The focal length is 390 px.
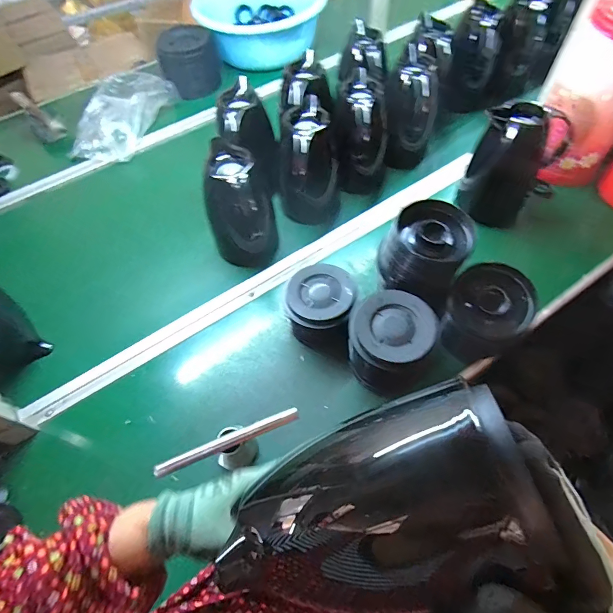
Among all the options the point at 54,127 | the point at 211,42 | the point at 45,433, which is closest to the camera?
the point at 45,433

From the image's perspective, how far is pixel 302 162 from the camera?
0.66 m

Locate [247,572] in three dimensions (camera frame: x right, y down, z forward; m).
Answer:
(-0.040, 0.180, 0.262)

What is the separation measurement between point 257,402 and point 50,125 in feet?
2.76

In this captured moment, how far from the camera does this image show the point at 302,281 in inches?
24.99

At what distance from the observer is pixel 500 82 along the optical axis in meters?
0.98

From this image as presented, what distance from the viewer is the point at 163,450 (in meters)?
0.60

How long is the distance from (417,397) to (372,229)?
0.57m

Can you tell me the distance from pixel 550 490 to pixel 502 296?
412mm

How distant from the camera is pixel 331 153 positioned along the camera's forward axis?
2.481 feet

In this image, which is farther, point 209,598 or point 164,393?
point 164,393

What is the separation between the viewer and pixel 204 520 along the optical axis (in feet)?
1.12

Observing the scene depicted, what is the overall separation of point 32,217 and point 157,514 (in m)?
0.75

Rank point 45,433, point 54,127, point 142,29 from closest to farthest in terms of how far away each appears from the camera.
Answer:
point 45,433 → point 54,127 → point 142,29

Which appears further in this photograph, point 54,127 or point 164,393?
point 54,127

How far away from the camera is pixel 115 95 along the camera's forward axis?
1034mm

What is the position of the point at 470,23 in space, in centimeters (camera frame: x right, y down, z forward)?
(36.9, -63.6, 86.9)

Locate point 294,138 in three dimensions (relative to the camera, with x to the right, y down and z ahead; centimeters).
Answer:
(-2.1, -28.3, 65.2)

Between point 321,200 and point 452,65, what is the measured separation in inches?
18.54

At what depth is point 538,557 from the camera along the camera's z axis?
205mm

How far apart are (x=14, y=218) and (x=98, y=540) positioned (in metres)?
0.77

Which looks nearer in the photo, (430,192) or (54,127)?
(430,192)

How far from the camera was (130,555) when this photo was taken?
0.34 meters
